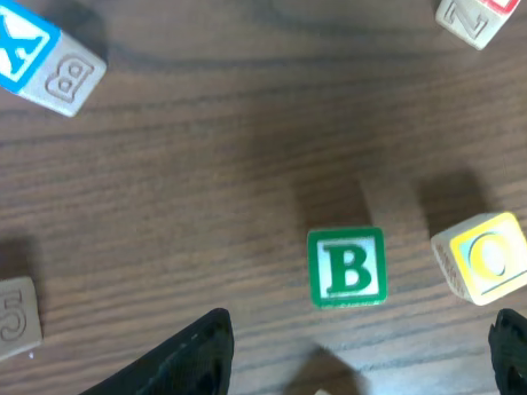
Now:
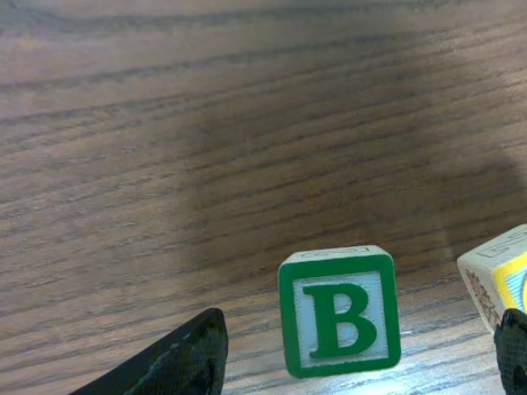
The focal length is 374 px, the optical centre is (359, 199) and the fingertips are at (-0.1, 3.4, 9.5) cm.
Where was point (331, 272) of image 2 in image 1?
[342, 237]
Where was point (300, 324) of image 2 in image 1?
[321, 269]
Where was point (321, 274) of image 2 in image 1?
[336, 237]
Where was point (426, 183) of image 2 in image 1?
[410, 184]
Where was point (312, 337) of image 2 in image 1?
[328, 278]
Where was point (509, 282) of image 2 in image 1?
[461, 248]
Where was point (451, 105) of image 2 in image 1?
[429, 129]
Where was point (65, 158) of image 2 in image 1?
[153, 159]
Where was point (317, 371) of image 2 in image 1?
[331, 301]
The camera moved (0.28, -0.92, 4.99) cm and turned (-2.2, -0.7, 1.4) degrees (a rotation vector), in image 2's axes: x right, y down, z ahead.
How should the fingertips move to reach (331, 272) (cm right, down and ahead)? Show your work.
In image 1: (342, 237)
Lens distortion: small
Without the rotation = (342, 237) rotated by (2.2, 0.7, -1.4) degrees = (347, 223)
Parallax in y = 223 − 272 = -49 px
Pixels from centre = 223 − 199 = 24 px
Depth = (focal length × move down − pixels from centre × move ahead) / parallax = (374 × (-0.92) − 24 × 4.99) / (-49) = (-344.08 − 119.76) / (-49) = -463.84 / (-49) = 9.5 cm
Right of the camera = (x − centre x) × depth / focal length = (331 − 359) × 9.5 / 374 = -0.7 cm
Down from the camera = (y − centre y) × depth / focal length = (272 − 199) × 9.5 / 374 = 1.9 cm
From the fingertips = (right, down, depth) − fingertips = (-0.7, 1.9, 9.5) − (-0.1, 3.4, 9.5) = (-0.6, -1.5, 0.0) cm
Between the fingers? maybe
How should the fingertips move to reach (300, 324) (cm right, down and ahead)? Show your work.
In image 1: (321, 269)
Lens distortion: small
Without the rotation = (321, 269) rotated by (2.2, 0.7, -1.4) degrees = (327, 255)
Parallax in y = 255 − 324 = -69 px
Pixels from centre = 255 − 199 = 56 px
Depth = (focal length × move down − pixels from centre × move ahead) / parallax = (374 × (-0.92) − 56 × 4.99) / (-69) = (-344.08 − 279.44) / (-69) = -623.52 / (-69) = 9.0 cm
Right of the camera = (x − centre x) × depth / focal length = (300 − 359) × 9.0 / 374 = -1.4 cm
Down from the camera = (y − centre y) × depth / focal length = (324 − 199) × 9.0 / 374 = 3.0 cm
From the fingertips = (right, down, depth) − fingertips = (-1.4, 3.0, 9.0) − (-0.1, 3.4, 9.5) = (-1.3, -0.4, -0.5) cm
Between the fingers? yes
